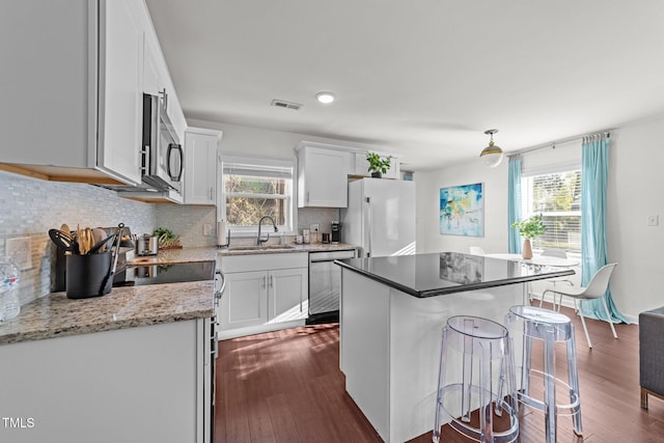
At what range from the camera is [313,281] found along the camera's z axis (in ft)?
10.5

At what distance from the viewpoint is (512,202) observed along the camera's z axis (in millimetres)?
4570

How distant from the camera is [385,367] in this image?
4.82 feet

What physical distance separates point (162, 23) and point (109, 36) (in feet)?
3.45

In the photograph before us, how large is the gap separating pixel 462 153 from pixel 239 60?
154 inches

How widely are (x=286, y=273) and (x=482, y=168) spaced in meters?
4.22

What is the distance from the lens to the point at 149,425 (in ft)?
3.17

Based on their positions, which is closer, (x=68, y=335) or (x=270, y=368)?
(x=68, y=335)

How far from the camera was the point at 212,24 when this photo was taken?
1721mm

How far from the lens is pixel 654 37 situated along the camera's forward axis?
1790 millimetres

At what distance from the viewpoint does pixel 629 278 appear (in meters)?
3.36

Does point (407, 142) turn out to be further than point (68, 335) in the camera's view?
Yes

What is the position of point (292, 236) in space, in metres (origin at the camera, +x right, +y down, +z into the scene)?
(-0.54, 0.20, 3.77)

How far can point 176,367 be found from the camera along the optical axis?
100 cm

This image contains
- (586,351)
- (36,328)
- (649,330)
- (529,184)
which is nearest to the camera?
(36,328)

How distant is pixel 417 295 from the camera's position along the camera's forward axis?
1205 mm

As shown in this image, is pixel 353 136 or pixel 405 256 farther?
pixel 353 136

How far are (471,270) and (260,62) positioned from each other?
2104 millimetres

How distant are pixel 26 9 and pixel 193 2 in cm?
97

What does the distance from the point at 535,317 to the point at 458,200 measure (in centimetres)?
442

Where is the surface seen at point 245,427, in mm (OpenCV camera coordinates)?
(-509, 1214, 1634)

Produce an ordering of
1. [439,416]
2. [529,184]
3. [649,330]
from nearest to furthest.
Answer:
[439,416] → [649,330] → [529,184]

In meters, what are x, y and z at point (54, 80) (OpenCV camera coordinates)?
(-0.82, -0.42, 0.82)
